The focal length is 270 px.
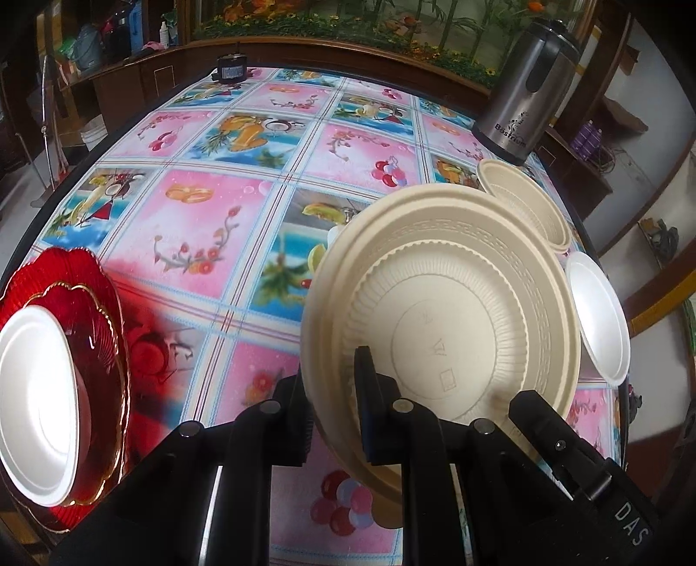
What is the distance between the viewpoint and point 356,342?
126 millimetres

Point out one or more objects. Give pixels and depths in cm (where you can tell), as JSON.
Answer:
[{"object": "tilted beige bowl", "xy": [443, 314], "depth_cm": 14.2}, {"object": "steel flask", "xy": [522, 87]}, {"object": "patterned tablecloth", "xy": [204, 227], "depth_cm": 20.3}]

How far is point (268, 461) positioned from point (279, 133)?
1.087 feet

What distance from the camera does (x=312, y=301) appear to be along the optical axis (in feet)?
0.31

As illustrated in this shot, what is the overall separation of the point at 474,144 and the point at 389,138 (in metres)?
0.19

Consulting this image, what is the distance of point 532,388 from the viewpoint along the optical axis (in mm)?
112

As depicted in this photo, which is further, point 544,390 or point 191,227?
point 191,227

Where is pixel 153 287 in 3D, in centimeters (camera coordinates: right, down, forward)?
(-13.7, 0.2, 16.9)

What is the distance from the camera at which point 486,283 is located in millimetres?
142

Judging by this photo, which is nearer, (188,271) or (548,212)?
(188,271)

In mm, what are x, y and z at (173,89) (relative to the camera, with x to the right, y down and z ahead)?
(-327, -399, 360)

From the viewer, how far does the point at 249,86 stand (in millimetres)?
370

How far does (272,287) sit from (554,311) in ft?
0.60

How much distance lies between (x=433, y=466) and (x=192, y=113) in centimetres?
46.1

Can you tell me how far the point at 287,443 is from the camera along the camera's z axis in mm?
68

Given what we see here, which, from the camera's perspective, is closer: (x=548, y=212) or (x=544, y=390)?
(x=544, y=390)

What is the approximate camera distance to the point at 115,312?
0.12 meters

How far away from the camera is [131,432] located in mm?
116
